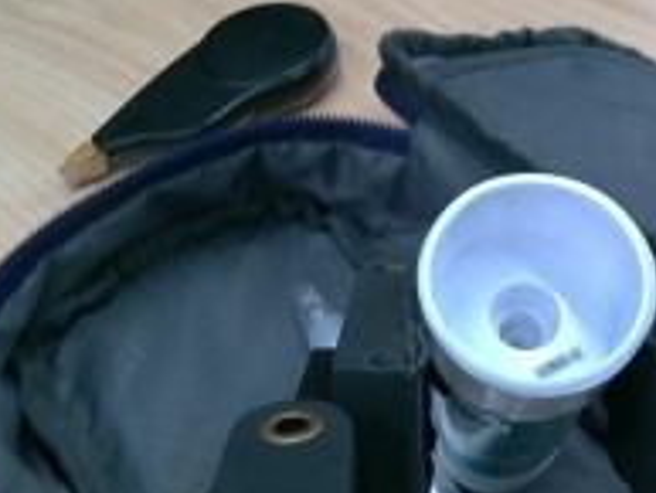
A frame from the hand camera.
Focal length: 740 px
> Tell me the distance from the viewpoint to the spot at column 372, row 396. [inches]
3.0
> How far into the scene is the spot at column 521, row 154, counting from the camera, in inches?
6.5
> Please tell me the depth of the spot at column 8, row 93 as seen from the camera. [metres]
0.301
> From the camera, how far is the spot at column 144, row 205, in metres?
0.189
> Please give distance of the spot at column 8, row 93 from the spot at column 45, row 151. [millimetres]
43
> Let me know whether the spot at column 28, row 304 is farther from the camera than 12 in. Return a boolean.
false
